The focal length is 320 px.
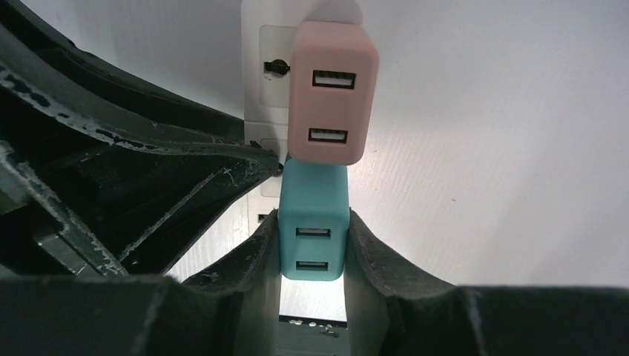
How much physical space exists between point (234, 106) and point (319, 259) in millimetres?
95

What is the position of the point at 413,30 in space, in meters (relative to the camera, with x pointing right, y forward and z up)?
(0.045, 0.150, 0.070)

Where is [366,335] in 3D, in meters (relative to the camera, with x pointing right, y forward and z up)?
(0.011, 0.075, -0.037)

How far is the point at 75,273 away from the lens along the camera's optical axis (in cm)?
8.7

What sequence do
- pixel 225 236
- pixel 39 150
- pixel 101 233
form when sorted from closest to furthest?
pixel 39 150
pixel 101 233
pixel 225 236

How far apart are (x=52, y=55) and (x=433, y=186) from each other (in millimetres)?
188

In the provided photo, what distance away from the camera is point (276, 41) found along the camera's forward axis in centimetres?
12.3

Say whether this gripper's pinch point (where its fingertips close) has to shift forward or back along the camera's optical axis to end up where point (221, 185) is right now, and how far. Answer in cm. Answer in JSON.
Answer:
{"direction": "back", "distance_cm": 1.8}

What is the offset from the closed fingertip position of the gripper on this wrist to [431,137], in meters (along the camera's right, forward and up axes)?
(0.066, 0.031, 0.040)

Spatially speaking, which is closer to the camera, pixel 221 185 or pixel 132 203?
pixel 132 203

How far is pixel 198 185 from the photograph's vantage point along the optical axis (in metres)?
0.121

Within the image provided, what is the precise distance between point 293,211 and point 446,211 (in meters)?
0.139

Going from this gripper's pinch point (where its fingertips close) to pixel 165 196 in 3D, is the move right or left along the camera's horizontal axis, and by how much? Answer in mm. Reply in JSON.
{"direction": "left", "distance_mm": 52}

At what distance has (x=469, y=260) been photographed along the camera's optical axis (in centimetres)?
23.7

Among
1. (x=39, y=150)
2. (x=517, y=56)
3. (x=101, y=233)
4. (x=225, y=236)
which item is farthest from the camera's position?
(x=225, y=236)

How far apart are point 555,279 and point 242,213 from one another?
248 millimetres

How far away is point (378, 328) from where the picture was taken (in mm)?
60

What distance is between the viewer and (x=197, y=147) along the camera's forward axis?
0.106m

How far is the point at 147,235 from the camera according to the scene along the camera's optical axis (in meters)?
0.108

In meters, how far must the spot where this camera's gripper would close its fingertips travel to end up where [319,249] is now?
0.036

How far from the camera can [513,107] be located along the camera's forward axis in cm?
17.2

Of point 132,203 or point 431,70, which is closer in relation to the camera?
point 132,203

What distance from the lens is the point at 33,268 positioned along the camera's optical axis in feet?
0.259

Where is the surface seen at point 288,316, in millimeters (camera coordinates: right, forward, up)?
(-24, 266, -115)

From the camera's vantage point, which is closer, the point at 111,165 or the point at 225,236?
the point at 111,165

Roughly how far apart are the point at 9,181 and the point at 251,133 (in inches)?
3.41

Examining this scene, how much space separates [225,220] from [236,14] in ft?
0.403
